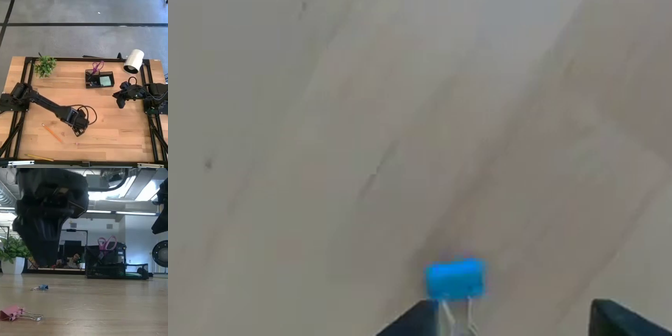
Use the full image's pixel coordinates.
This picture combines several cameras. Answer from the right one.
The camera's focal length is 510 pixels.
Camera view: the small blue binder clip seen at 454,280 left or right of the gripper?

Left, judging by the image.

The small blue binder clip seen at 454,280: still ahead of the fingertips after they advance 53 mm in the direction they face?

No.

